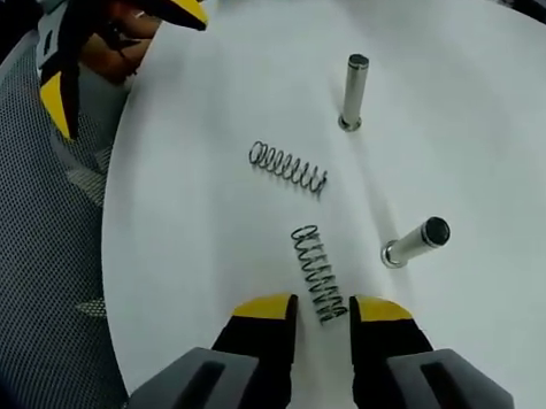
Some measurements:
[request] From where this photo was taken, how far away is the pin at pixel <414, 241>?
A. 1.6 inches
B. 3.3 inches
[reply] B. 3.3 inches
[request] From where this photo was taken, how far away is point <143, 156>?
A. 14.5 inches
B. 7.4 inches
[reply] B. 7.4 inches
[request] From where this photo was taken, how far away is point <336, 379>?
A. 7.2 inches
B. 4.3 inches
[reply] B. 4.3 inches
[request] From where this photo was taken, how far away is point <197, 221>?
A. 9.8 inches
B. 6.2 inches
[reply] B. 6.2 inches
[request] From where this photo was taken, how far away is point <446, 314>?
A. 4.2 inches
B. 7.5 inches
C. 13.3 inches
[reply] A. 4.2 inches
[request] From where this photo was taken, how far away is point <332, 14>?
A. 9.0 inches
B. 34.5 inches
C. 4.6 inches
D. 17.7 inches
[reply] A. 9.0 inches
[request] Could you estimate how far point <268, 202> is from the camera?
A. 6.0 inches
B. 4.1 inches
C. 8.9 inches
D. 13.0 inches
[reply] A. 6.0 inches
[request] Please determine how far apart point <446, 314> and point <332, 14> are.
A. 9.0 inches
B. 13.1 inches
[reply] B. 13.1 inches
